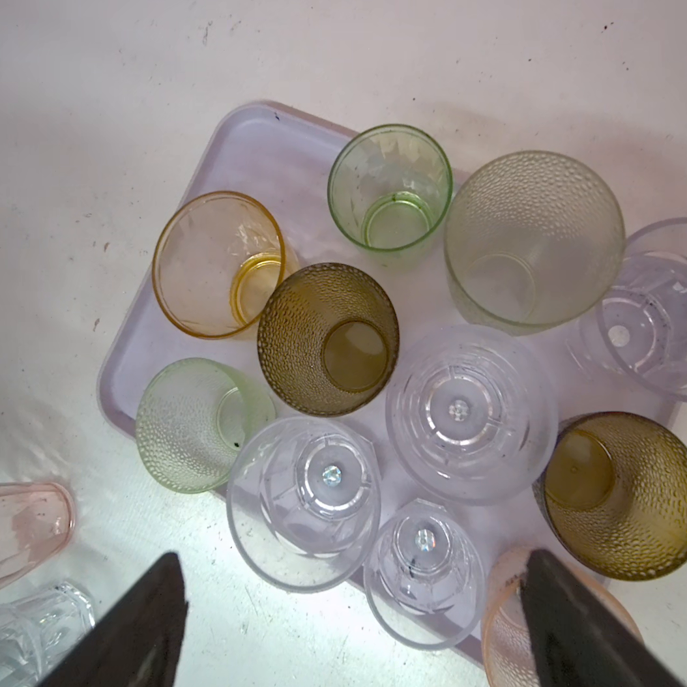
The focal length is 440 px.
I need to move sideways to line up with the tray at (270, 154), and the move is 71 mm to the left.
From where the picture was taken, the tray is about 366 mm away.
In the wrist view, the vertical jog that puts the tool tip in line with the tray is 45 mm up.
